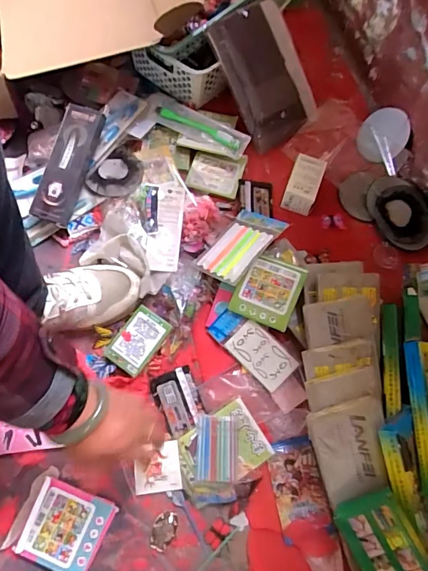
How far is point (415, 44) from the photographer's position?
2.131 ft

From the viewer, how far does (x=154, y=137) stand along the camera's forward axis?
74.6 centimetres

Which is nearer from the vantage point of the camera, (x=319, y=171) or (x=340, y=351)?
(x=340, y=351)

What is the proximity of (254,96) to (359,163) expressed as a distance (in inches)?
8.98

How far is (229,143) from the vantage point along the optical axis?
726 mm

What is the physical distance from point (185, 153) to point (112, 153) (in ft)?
0.415

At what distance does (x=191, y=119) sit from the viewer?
742mm

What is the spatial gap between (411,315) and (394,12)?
0.489 m

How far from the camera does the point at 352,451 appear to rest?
20.36 inches

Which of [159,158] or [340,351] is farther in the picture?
[159,158]

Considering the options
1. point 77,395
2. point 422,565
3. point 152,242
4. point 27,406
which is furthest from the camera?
point 152,242

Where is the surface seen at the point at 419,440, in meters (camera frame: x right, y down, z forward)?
(0.248, 0.187, 0.508)

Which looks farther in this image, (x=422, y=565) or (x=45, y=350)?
(x=422, y=565)

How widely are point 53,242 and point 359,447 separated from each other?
53.7 centimetres

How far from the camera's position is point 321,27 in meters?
0.901

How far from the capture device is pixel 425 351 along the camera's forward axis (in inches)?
21.06

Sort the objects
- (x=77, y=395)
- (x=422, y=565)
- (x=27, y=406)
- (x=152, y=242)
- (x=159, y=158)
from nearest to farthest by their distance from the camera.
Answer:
(x=27, y=406) < (x=77, y=395) < (x=422, y=565) < (x=152, y=242) < (x=159, y=158)

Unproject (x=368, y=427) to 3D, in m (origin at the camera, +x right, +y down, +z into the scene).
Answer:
(0.188, 0.173, 0.511)

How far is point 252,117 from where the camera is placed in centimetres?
72.1

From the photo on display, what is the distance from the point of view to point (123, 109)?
725mm

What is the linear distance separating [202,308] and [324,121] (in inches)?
16.86

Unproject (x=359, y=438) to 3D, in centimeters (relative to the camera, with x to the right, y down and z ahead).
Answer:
(17.8, 18.6, 51.2)

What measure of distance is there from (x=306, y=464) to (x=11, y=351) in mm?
423
